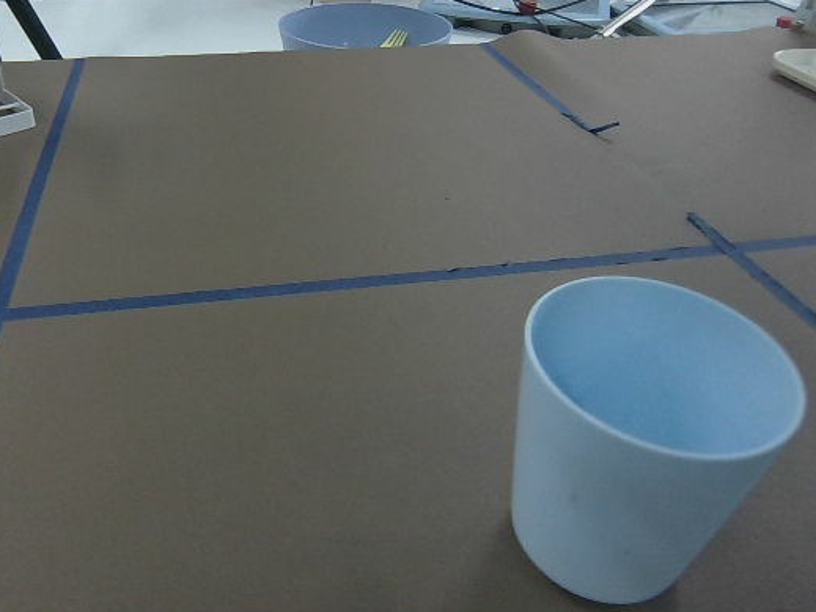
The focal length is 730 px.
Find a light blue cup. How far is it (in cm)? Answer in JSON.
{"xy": [659, 401], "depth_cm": 25.2}
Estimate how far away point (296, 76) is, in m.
0.654
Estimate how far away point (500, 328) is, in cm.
35.7
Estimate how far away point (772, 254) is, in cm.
42.3
